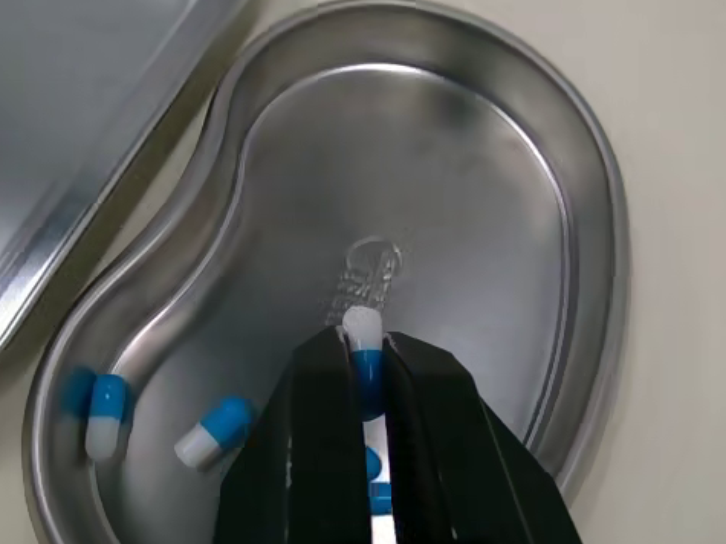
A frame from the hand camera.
Operator: Depth of point <358, 5> from the viewer? (in inches) Tell me briefly.
Robot: 7.2 in.
Operator: How far back from the lens is the blue-white capsule at <363, 329>? (in inches) Tell me briefly.
Robot: About 4.0 in from the camera.
Operator: Who's closer to the camera, point <661, 185> or point <165, 228>? Tell me briefly.
Robot: Point <165, 228> is closer.
Operator: Camera-to-point <326, 274> range? (in inches) Tell me briefly.
Robot: Somewhere near 6.5 in.
Operator: Does point <463, 87> lie beyond 4 in of the camera? (yes/no)
Robot: yes
Operator: Work out how far point <32, 427> is from the camera's viewpoint. (in inches) Tell me briefly.
Robot: 4.6 in, roughly.
